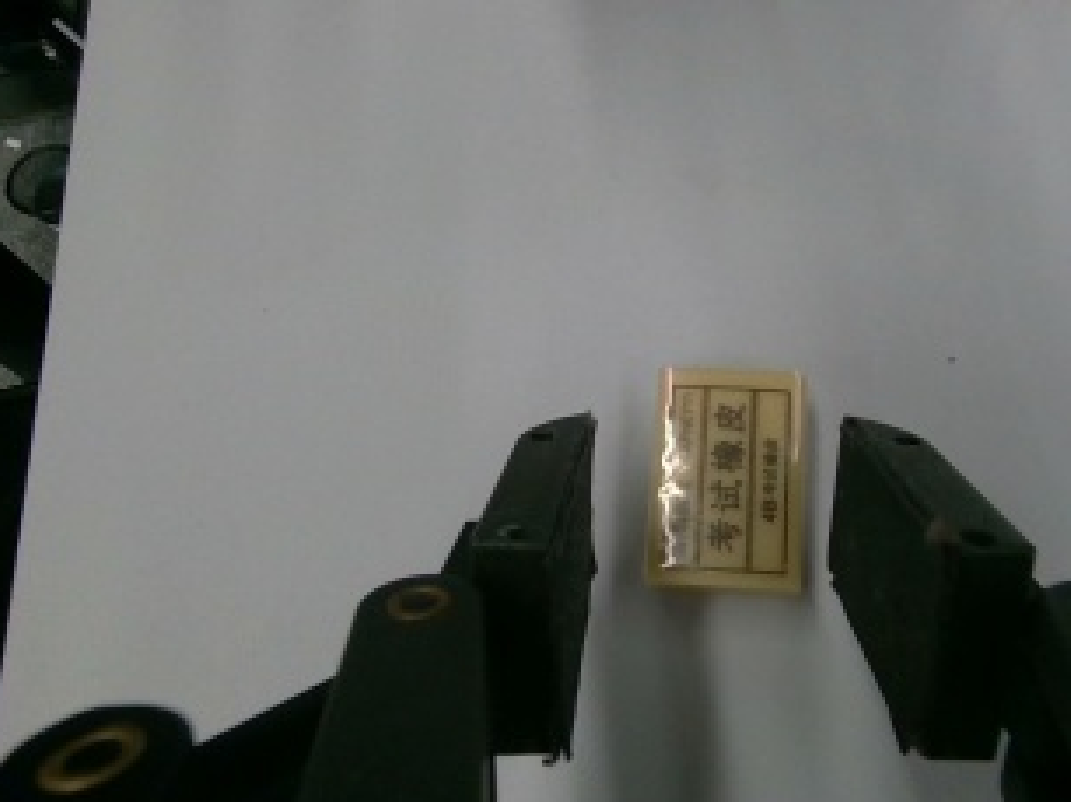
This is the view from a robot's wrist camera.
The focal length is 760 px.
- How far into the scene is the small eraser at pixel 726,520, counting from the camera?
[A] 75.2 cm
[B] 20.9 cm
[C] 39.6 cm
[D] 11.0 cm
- [D]
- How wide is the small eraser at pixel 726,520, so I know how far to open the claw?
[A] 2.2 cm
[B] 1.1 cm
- [A]
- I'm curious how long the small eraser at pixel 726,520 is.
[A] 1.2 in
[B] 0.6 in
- [A]
